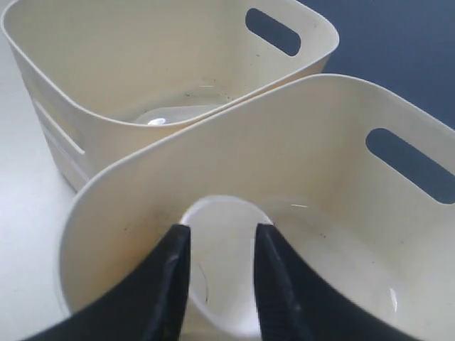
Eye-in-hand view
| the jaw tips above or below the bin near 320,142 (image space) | Below |
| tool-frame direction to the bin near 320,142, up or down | Down |
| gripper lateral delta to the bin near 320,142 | Right 8.2 centimetres |
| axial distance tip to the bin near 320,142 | 17.9 centimetres |
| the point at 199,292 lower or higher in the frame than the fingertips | Lower |
